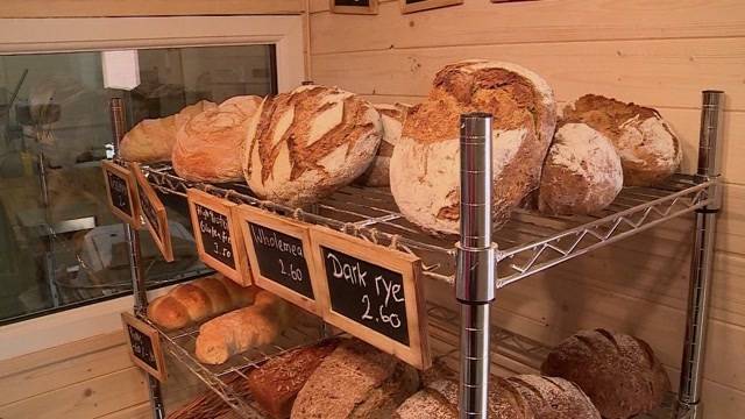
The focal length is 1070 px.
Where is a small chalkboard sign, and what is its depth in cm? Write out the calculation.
Position in the image: (373, 293)
Edge pixels: (313, 227), (430, 363)
Size in pixels = √((430 − 313)² + (363 − 227)²) = 179 px
True size ≈ 22.1 cm
Distance from the camera = focal length × true size ÷ size in pixels = 1070 × 22.1 ÷ 179 = 132.1 cm
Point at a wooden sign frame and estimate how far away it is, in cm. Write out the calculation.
Position in the image: (410, 293)
Edge pixels: (320, 226), (431, 364)
Size in pixels = √((431 − 320)² + (364 − 226)²) = 177 px
True size ≈ 21.2 cm
Distance from the camera = focal length × true size ÷ size in pixels = 1070 × 21.2 ÷ 177 = 128.2 cm
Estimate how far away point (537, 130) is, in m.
1.366
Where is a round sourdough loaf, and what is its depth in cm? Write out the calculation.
Position in the image: (442, 142)
Edge pixels: (401, 210), (539, 77)
Size in pixels = √((539 − 401)² + (210 − 77)²) = 192 px
True size ≈ 24.5 cm
Distance from the camera = focal length × true size ÷ size in pixels = 1070 × 24.5 ÷ 192 = 136.5 cm
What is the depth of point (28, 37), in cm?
205.4
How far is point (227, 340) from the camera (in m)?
1.835
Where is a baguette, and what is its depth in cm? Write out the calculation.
Position in the image: (198, 302)
Edge pixels: (148, 314), (255, 288)
Size in pixels = √((255 − 148)² + (314 − 288)²) = 110 px
True size ≈ 21.3 cm
Distance from the camera = focal length × true size ÷ size in pixels = 1070 × 21.3 ÷ 110 = 207.2 cm
